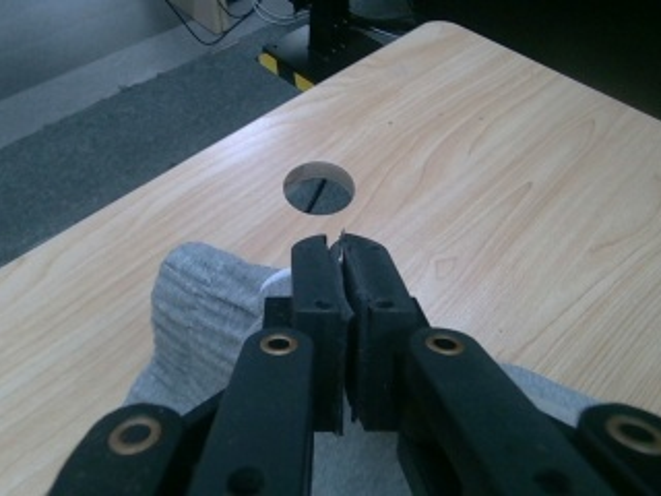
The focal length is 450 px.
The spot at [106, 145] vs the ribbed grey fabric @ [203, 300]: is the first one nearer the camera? no
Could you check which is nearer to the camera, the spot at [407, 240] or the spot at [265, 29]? the spot at [407, 240]
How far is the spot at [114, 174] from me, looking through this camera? 109.0 centimetres
